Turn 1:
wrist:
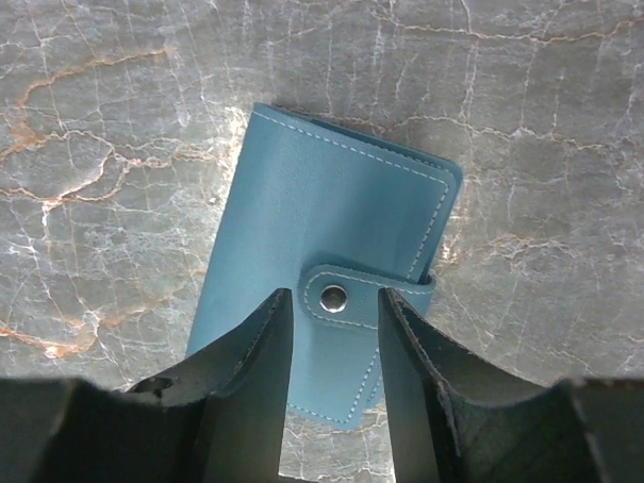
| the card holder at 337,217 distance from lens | 15.8 cm |
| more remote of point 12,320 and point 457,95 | point 12,320 |
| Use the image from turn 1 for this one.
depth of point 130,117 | 17.6 cm |
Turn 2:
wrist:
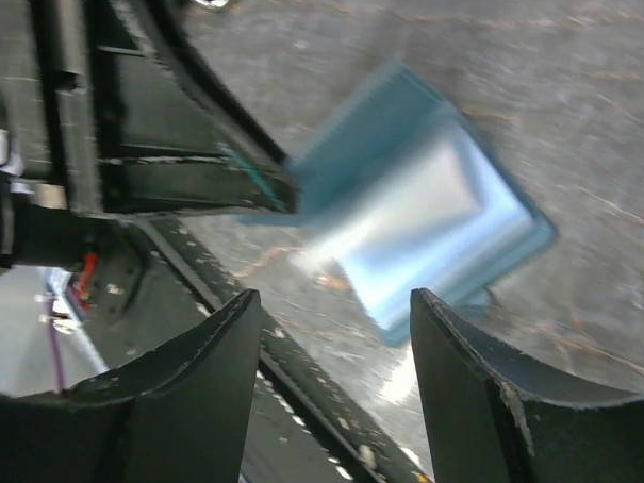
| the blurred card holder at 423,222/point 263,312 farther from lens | point 263,312 |
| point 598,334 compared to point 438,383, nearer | point 438,383 |
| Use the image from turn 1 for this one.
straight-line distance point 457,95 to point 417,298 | 7.3 cm |
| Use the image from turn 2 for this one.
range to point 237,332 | 11.0 cm |
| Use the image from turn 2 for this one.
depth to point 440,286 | 22.8 cm |
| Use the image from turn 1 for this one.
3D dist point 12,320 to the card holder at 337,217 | 15.4 cm |
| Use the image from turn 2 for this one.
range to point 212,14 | 37.4 cm |
